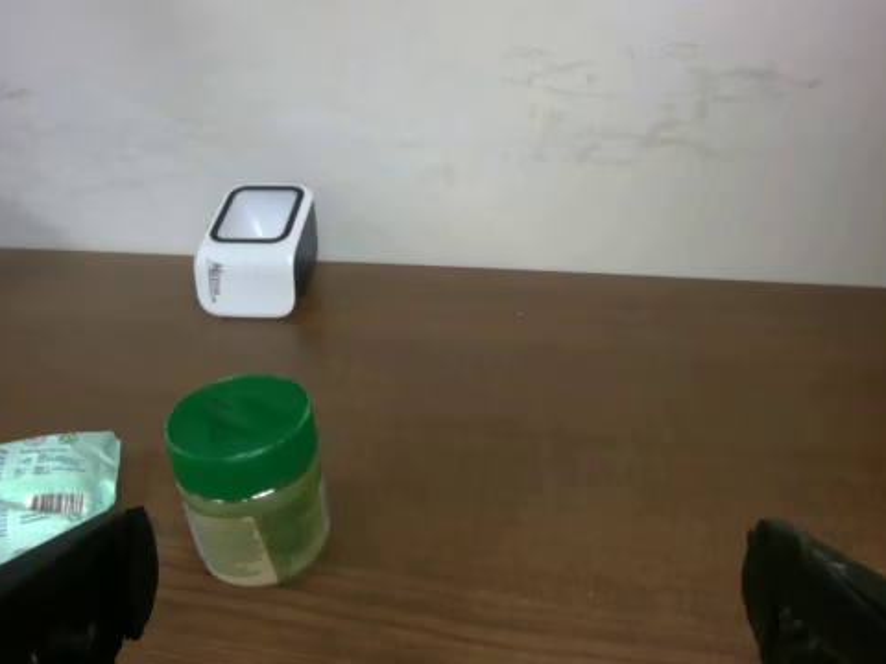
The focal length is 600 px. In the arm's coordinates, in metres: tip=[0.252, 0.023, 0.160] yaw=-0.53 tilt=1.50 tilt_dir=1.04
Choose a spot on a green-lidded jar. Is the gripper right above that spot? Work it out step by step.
Green-lidded jar: at (240, 430)
Going straight down, the gripper lands: below the picture
Offset right in the picture ≈ -0.089 m
Offset up in the picture ≈ 0.142 m
Picture right, in the arm's axes = (cos(yaw), sin(yaw)) = (cos(-0.53), sin(-0.53)) = (0.863, -0.506)
Picture up, in the arm's axes = (-sin(yaw), cos(yaw)) = (0.506, 0.863)
Move = offset right * picture right + offset up * picture up = -0.089 * (0.863, -0.506) + 0.142 * (0.506, 0.863) = (-0.005, 0.168) m
Goal = tip + move = (0.252, 0.023) + (-0.005, 0.168) = (0.247, 0.191) m
Distance to move = sqrt((-0.005)^2 + 0.168^2) = 0.168 m
Lined up (within 0.02 m)? 0.168 >= 0.02, so no
